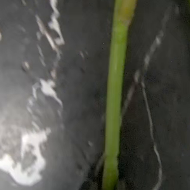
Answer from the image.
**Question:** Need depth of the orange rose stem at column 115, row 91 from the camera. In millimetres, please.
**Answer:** ~76 millimetres.

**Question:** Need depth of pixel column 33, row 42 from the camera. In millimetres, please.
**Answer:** ~76 millimetres.

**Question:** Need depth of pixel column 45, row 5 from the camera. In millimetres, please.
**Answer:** ~71 millimetres.

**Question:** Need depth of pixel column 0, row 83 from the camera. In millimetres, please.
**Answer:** ~81 millimetres.

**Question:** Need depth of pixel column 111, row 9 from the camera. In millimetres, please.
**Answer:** ~69 millimetres.

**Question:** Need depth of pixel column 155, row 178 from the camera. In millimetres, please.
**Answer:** ~87 millimetres.

